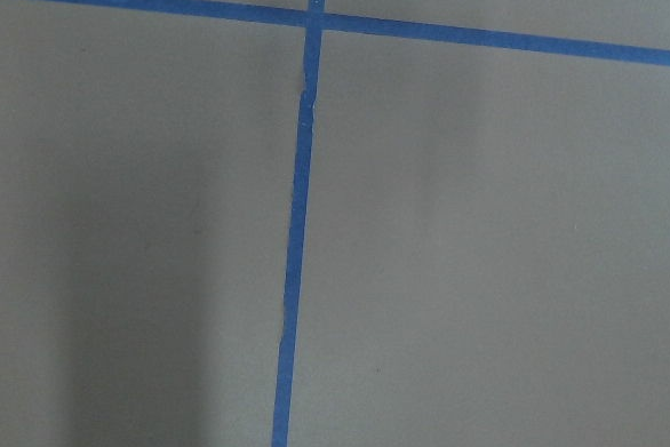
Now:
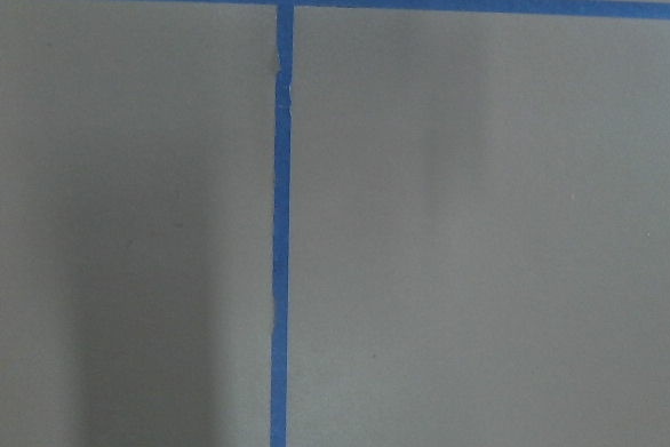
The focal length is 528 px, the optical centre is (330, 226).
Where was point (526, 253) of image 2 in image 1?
[528, 278]
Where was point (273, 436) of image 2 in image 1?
[275, 442]
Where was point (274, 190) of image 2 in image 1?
[292, 204]
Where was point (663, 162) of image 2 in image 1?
[661, 200]
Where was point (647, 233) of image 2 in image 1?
[643, 266]
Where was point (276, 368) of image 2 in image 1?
[281, 376]
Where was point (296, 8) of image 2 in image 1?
[324, 32]
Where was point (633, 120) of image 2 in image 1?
[636, 158]
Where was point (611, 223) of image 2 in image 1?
[609, 255]
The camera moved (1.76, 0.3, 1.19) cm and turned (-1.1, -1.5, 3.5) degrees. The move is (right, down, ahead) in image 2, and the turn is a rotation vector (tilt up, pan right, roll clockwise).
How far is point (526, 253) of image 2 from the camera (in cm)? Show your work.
Same point in image 1: (528, 278)
Lens distortion: small
Without the rotation = (528, 278) rotated by (1.1, 1.5, -3.5) degrees = (546, 256)
Parallax in x = 546 − 526 = 20 px
Pixels from centre = 546 − 330 = 216 px
Depth = (focal length × move right − pixels from centre × move ahead) / parallax = (528 × 1.76 − 216 × 1.19) / 20 = (929.28 − 257.04) / 20 = 672.24 / 20 = 33.6 cm
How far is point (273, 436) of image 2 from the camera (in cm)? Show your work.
Same point in image 1: (275, 442)
Lens distortion: small
Without the rotation = (275, 442) rotated by (1.1, 1.5, -3.5) degrees = (302, 432)
Parallax in x = 302 − 273 = 29 px
Pixels from centre = 302 − 330 = -28 px
Depth = (focal length × move right − pixels from centre × move ahead) / parallax = (528 × 1.76 − (-28) × 1.19) / 29 = (929.28 − (-33.32)) / 29 = 962.6 / 29 = 33.2 cm
